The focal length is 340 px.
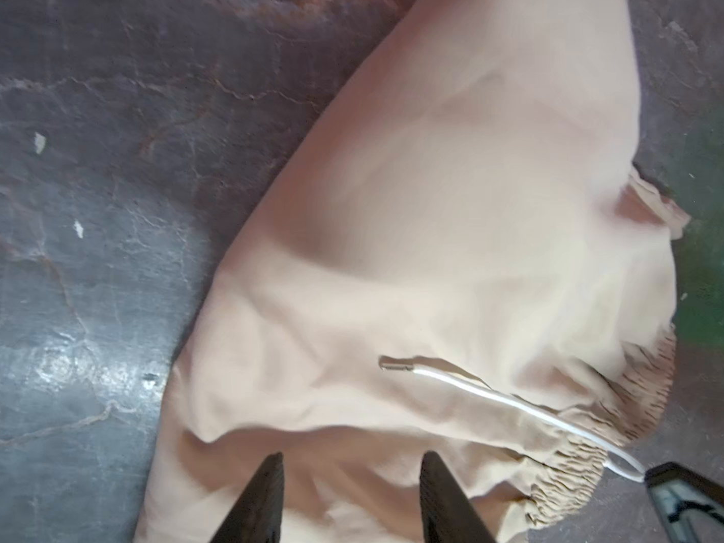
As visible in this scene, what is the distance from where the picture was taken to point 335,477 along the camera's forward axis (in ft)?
0.523

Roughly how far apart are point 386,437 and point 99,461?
0.133m

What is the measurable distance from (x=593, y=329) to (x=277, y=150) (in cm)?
18.0

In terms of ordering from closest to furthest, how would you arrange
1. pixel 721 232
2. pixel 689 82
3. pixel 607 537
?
pixel 689 82
pixel 721 232
pixel 607 537

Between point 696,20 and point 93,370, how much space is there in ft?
1.240

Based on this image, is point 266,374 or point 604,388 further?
point 604,388

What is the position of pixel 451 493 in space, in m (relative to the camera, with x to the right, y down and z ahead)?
(0.020, 0.046, 0.077)

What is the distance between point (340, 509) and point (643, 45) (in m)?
0.291

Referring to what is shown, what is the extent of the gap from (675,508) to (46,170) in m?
0.285

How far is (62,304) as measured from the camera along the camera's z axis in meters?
0.130

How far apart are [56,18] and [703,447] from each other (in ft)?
2.034

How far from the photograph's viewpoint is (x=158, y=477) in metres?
0.137

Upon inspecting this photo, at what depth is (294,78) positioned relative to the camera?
0.142 metres

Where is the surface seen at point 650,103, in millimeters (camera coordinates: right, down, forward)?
(182, -99, 224)

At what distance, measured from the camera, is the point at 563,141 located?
129 mm

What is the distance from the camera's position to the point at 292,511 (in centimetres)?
14.4

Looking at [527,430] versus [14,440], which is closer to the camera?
[14,440]

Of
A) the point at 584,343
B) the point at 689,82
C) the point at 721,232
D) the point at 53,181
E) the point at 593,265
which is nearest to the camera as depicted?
the point at 53,181

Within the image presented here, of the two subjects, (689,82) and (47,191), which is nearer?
(47,191)

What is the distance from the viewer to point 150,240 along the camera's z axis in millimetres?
136

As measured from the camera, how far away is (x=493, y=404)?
186 millimetres

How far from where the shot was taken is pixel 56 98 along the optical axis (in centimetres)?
11.5

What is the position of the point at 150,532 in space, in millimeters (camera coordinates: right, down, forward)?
(-89, 103, 140)
